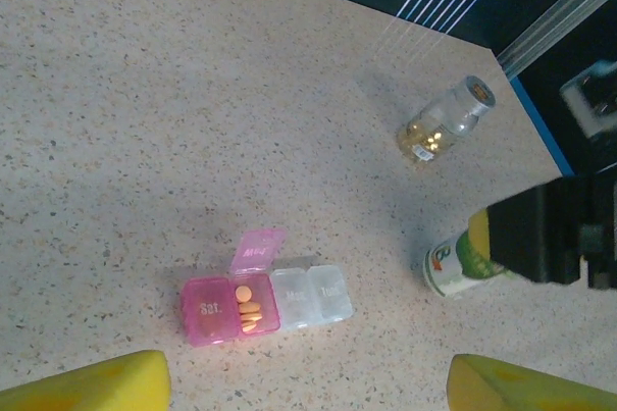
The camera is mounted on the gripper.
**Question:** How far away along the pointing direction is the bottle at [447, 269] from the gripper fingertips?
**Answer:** ~20.8 cm

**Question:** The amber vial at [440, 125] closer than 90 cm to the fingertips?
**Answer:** yes

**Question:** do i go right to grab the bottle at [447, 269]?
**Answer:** yes

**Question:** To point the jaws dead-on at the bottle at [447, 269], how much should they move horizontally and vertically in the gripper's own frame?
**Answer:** 11.3 cm right and 10.4 cm down

